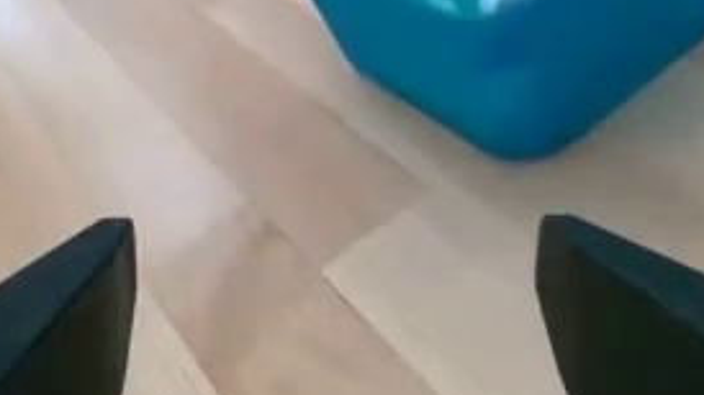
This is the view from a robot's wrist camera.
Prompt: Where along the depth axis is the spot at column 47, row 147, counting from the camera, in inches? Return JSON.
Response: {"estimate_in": 15}

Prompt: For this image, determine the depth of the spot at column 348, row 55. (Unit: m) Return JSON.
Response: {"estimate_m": 0.33}

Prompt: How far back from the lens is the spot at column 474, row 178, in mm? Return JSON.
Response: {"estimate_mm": 282}

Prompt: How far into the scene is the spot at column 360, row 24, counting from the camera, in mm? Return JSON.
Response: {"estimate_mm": 296}

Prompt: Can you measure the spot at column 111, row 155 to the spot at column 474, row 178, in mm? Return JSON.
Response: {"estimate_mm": 160}

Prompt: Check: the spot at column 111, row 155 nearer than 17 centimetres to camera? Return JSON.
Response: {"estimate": false}

